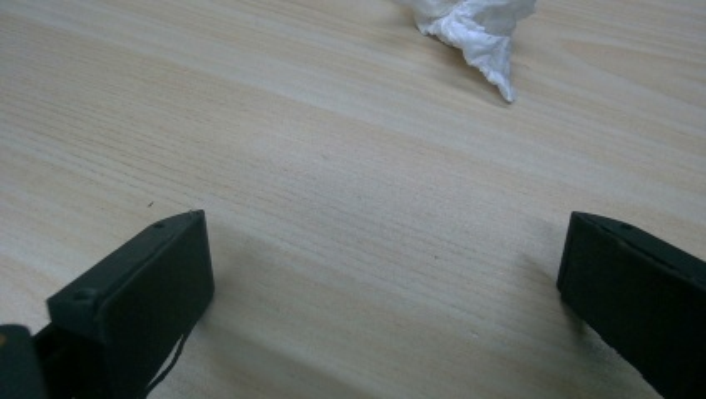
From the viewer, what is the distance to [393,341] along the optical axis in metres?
0.09

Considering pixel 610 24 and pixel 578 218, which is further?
pixel 610 24

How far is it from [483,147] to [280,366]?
0.09 meters

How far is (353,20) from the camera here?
14.6cm

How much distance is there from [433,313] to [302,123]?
0.07 m

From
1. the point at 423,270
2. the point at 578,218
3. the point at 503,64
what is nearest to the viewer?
the point at 578,218

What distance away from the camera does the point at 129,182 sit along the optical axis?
4.45 inches

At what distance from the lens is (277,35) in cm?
14.3

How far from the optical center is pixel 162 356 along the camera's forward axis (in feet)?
0.21

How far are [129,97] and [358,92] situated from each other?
0.270 ft

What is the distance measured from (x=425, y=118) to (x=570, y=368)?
0.272 feet

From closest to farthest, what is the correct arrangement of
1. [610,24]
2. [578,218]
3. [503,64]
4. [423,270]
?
[578,218]
[423,270]
[503,64]
[610,24]

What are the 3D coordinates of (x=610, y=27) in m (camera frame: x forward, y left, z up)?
(0.145, -0.104, 0.070)

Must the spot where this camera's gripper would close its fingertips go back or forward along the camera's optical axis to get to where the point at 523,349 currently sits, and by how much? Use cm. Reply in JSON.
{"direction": "back", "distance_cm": 2.2}

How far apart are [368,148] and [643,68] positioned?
11.0cm

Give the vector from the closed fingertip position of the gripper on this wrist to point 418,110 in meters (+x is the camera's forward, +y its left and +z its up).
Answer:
(0.013, -0.014, 0.037)

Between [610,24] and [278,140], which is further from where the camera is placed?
[610,24]

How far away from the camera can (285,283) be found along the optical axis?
0.323 feet

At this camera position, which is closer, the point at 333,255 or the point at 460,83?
the point at 333,255

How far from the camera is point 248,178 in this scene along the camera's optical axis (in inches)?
4.47

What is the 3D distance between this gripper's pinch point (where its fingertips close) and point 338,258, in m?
0.02

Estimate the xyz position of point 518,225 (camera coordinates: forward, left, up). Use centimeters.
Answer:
(10.6, -4.9, -0.8)

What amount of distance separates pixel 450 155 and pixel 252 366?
8.4 centimetres

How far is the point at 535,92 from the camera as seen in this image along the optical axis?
129mm

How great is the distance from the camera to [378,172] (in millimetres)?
114

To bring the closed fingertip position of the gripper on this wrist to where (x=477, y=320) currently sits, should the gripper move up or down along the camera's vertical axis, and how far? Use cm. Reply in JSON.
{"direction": "down", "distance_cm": 2.5}

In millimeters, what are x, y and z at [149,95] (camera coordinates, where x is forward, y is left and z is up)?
(129, 73, 37)
